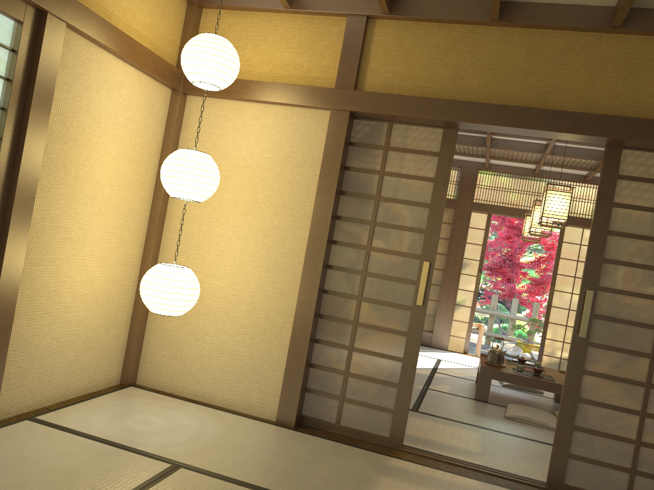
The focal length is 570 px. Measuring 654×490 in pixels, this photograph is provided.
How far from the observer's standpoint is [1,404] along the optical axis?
3.16 meters

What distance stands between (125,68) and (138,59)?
0.11 m

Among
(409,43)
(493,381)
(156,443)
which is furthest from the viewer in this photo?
(493,381)

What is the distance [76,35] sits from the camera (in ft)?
10.6

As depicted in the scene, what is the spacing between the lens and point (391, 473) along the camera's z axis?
339 cm

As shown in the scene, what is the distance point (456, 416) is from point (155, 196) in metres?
3.14

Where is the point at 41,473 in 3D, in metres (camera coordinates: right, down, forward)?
(-1.32, 1.06, 2.62)

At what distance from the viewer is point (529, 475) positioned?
12.4 feet

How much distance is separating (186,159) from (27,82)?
898mm

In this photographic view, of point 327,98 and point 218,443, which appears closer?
point 218,443

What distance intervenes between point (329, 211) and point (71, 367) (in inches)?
77.9

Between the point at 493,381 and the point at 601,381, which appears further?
the point at 493,381

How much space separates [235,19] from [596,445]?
384cm

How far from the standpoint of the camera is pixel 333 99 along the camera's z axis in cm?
392

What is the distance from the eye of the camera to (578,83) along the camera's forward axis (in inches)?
141

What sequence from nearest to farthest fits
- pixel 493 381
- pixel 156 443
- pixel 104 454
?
pixel 104 454 < pixel 156 443 < pixel 493 381

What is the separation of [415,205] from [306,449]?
1768 millimetres

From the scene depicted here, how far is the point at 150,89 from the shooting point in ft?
13.0

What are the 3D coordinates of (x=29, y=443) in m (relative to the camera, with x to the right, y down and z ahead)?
(-1.54, 1.02, 2.93)

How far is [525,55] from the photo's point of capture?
367cm

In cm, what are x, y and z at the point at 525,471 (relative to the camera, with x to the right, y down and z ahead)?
(135, 154, 385)

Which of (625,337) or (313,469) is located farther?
(625,337)

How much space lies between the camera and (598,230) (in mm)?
3613
